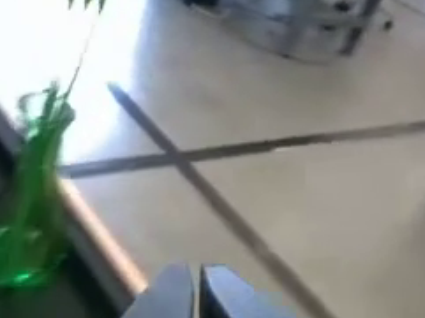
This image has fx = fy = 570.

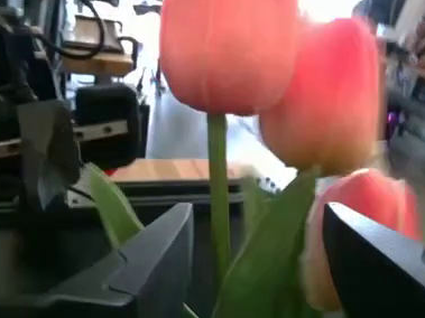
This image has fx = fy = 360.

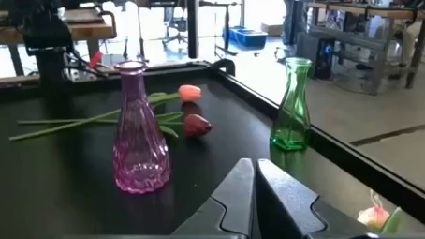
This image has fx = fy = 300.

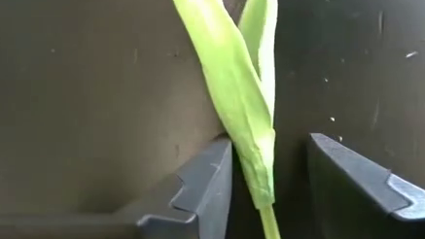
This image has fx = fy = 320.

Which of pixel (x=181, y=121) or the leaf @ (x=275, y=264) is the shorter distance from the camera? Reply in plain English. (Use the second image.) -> Of pixel (x=181, y=121) and the leaf @ (x=275, y=264), nearest the camera position is the leaf @ (x=275, y=264).
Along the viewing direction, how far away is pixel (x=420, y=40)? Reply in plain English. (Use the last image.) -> Looking through the camera, pixel (x=420, y=40) is about 0.11 meters away.
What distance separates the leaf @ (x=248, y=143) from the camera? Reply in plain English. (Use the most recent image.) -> The camera is separated from the leaf @ (x=248, y=143) by 0.10 meters.
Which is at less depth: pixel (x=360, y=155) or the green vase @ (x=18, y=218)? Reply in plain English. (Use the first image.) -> Looking at pixel (x=360, y=155) and the green vase @ (x=18, y=218), what sits nearer the lens is the green vase @ (x=18, y=218).
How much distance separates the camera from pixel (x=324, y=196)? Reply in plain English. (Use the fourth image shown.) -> Pixel (x=324, y=196) sits 0.09 meters from the camera.
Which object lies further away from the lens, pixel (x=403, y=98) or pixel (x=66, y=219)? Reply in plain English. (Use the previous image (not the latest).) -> Depth comparison of pixel (x=403, y=98) and pixel (x=66, y=219): the farther is pixel (x=403, y=98).
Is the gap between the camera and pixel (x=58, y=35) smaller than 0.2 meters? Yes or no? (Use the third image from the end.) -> no
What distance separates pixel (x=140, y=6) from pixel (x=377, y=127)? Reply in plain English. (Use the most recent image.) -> From pixel (x=140, y=6) to pixel (x=377, y=127) it is 0.10 meters.
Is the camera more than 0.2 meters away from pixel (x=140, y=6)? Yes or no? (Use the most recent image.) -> no
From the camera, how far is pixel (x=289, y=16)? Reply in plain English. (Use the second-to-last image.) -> The range from the camera to pixel (x=289, y=16) is 4.12 meters.
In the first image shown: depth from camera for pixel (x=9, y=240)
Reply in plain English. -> Seen from the camera, pixel (x=9, y=240) lies at a depth of 0.35 meters.
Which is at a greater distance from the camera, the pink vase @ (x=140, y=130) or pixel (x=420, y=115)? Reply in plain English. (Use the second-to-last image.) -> Of the pink vase @ (x=140, y=130) and pixel (x=420, y=115), the more distant from the viewpoint is pixel (x=420, y=115).
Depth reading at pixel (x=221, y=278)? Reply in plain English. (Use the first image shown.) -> From the lens, pixel (x=221, y=278) is about 0.09 meters away.
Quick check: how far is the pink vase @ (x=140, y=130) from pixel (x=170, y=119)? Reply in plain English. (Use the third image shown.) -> The pink vase @ (x=140, y=130) and pixel (x=170, y=119) are 0.20 meters apart.
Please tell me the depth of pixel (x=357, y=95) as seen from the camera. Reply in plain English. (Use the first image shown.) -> Measured from the camera, pixel (x=357, y=95) is 3.14 meters away.
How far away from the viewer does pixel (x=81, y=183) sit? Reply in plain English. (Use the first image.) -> The distance between the lens and pixel (x=81, y=183) is 1.83 meters.
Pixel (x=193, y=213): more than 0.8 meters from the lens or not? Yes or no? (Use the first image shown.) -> yes
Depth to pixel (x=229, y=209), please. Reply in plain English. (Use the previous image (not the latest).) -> The camera sees pixel (x=229, y=209) at a depth of 0.07 meters.
